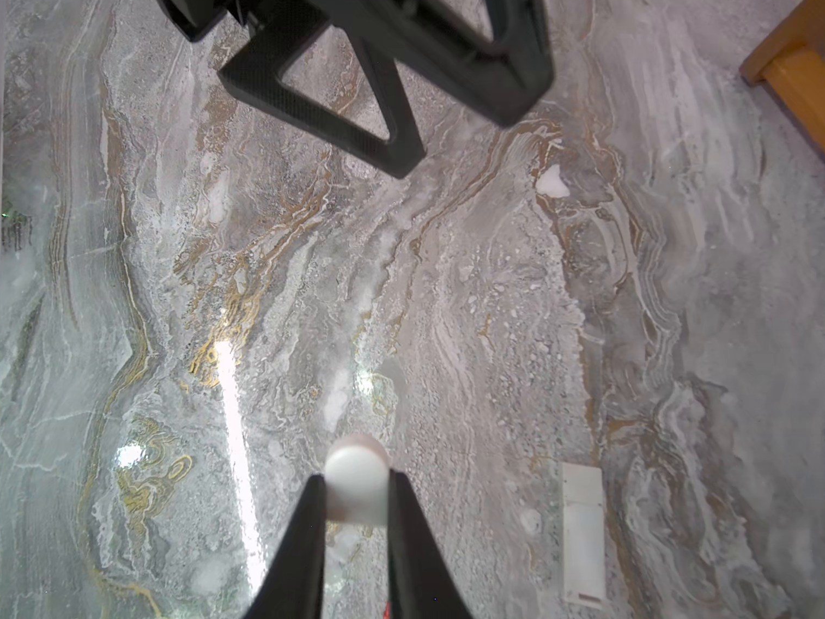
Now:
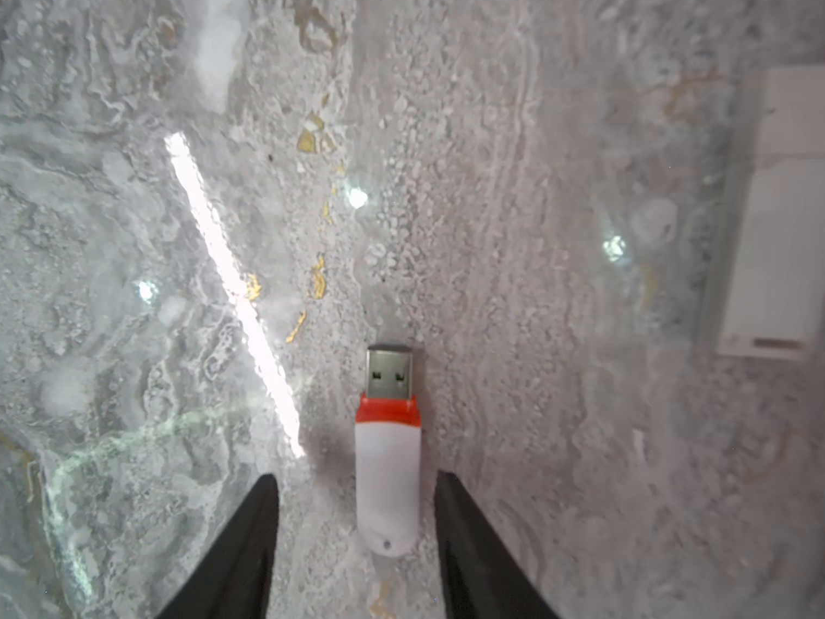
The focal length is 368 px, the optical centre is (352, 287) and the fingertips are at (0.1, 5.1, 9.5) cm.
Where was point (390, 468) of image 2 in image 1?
out of view
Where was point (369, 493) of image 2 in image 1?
out of view
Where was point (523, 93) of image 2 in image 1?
[468, 449]
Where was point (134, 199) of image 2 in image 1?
[280, 466]
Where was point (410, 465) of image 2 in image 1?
out of view
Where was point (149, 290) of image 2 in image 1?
[275, 517]
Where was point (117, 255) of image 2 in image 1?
[263, 494]
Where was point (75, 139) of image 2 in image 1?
[257, 431]
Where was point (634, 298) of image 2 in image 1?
[527, 561]
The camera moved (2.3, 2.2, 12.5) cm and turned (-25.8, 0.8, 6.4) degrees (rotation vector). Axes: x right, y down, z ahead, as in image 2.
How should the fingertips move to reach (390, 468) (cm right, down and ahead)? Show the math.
In image 1: out of view, so can't triangulate
Depth by eye ≈ 9.7 cm
Right of the camera ≈ 1.0 cm
Down from the camera ≈ 4.4 cm
Offset = (right, down, depth) - fingertips = (1.0, 4.4, 9.7) - (0.1, 5.1, 9.5) = (0.9, -0.7, 0.2) cm
Between the fingers? yes
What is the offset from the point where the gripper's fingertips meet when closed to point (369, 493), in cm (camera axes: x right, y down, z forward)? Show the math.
In image 1: out of view, so can't triangulate
Depth by eye ≈ 9.9 cm
Right of the camera ≈ 0.5 cm
Down from the camera ≈ 5.2 cm
Offset = (right, down, depth) - fingertips = (0.5, 5.2, 9.9) - (0.1, 5.1, 9.5) = (0.4, 0.1, 0.4) cm
Between the fingers? yes
